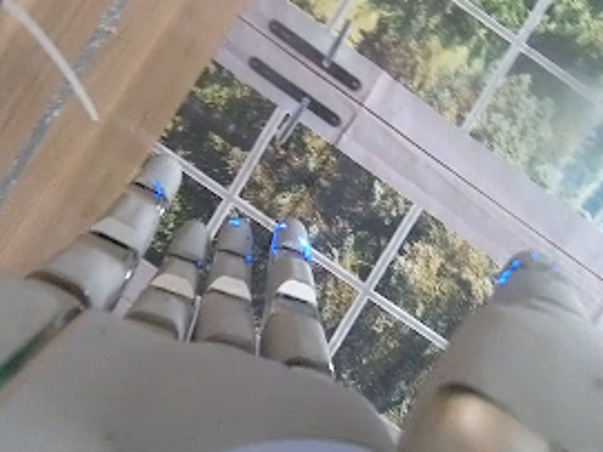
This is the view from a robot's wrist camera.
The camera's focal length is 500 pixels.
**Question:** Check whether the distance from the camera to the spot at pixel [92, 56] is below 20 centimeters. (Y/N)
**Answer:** N.

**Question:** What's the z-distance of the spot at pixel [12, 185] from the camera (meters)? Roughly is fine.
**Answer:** It's 0.34 meters away.

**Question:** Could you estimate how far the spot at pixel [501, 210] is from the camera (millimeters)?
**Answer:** Somewhere near 597 millimeters.

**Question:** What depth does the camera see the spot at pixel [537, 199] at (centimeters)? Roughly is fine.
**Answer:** Looks like 60 centimeters.

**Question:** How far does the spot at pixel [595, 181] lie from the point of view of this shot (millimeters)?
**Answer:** Roughly 594 millimeters.

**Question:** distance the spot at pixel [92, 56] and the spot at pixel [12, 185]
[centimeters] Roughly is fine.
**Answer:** Approximately 10 centimeters.

